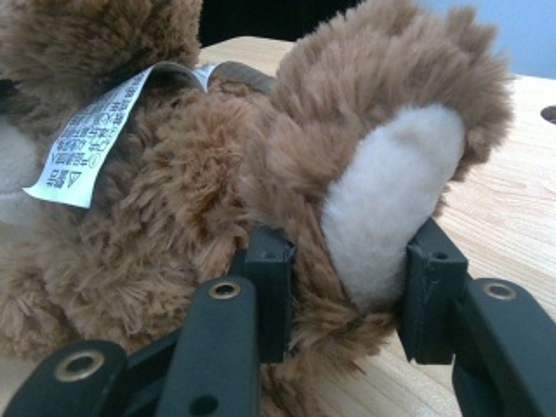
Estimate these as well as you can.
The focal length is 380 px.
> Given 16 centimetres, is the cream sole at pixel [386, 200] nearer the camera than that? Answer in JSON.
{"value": true}
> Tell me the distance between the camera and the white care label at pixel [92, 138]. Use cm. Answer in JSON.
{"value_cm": 12.5}
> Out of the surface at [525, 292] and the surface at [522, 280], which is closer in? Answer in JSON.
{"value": "surface at [525, 292]"}
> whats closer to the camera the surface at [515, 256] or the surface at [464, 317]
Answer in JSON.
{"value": "surface at [464, 317]"}
